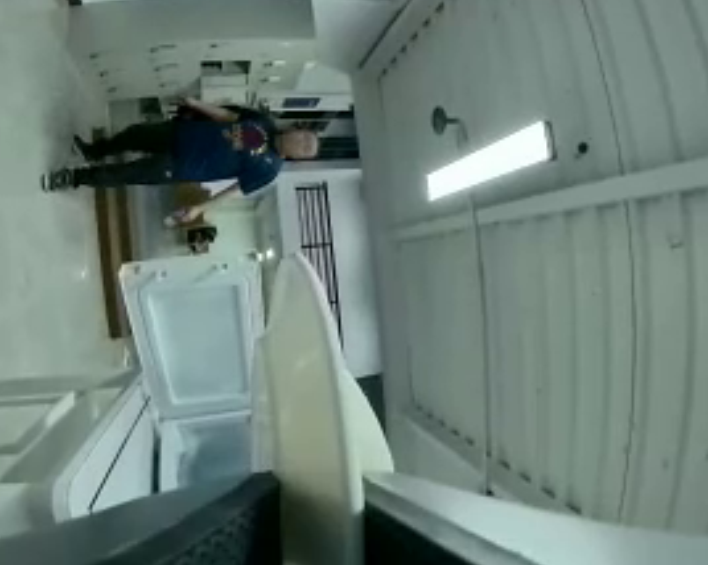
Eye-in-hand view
**Question:** depth check: the surface at (x=516, y=405) beyond the surface at (x=56, y=442)?
**Answer:** yes

**Question:** Which one is closer up, the surface at (x=143, y=104) or the surface at (x=413, y=394)?
**Answer:** The surface at (x=143, y=104) is closer to the camera.

**Question:** Measure the surface at (x=56, y=442) to the surface at (x=413, y=394), straight line. Measure in meters.
**Answer:** I'd say 3.98 metres.

**Question:** How much distance separates the camera from the surface at (x=505, y=1)? Measure in meters.
**Answer:** I'd estimate 2.27 metres.

